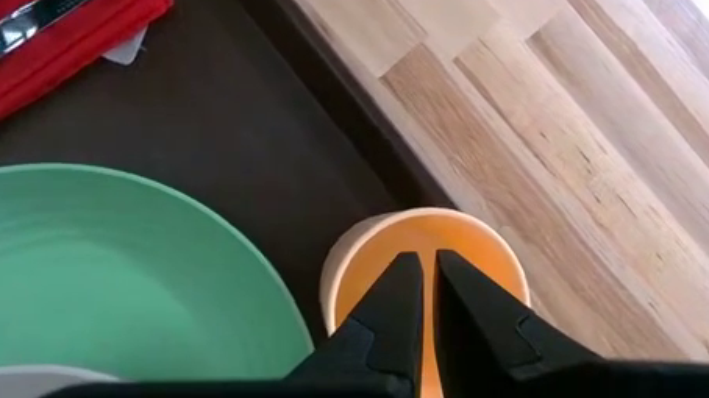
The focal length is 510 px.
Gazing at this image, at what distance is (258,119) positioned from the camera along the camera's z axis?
0.294 m

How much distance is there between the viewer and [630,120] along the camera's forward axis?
0.325 meters

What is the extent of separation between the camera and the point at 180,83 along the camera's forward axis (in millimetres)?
290

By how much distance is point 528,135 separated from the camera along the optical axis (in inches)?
12.45

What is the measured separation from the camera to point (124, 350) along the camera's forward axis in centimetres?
27.3

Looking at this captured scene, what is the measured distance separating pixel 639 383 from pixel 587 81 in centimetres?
33.1

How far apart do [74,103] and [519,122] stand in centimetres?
26.2

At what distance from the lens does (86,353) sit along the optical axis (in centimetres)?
27.1

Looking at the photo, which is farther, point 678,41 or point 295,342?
point 678,41

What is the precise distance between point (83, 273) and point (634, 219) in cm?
33.1

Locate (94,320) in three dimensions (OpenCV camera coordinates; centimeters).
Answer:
(-13.7, 6.4, 27.2)

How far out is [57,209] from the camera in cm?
26.0

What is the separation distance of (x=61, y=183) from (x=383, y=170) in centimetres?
16.8

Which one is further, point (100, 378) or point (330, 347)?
point (100, 378)

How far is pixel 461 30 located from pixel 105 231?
23.9 cm

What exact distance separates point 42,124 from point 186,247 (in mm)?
106

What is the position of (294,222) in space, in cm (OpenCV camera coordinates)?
(-3.4, 1.3, 29.2)

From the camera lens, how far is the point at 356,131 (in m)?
0.300

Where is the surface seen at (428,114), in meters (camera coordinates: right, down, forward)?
(0.046, -0.052, 0.309)

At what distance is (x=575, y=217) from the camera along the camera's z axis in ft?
1.039

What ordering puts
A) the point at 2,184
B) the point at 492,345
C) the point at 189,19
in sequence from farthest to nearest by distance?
the point at 189,19 → the point at 2,184 → the point at 492,345

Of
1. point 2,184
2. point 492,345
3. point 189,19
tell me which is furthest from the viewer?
point 189,19

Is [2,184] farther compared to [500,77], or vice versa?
[500,77]
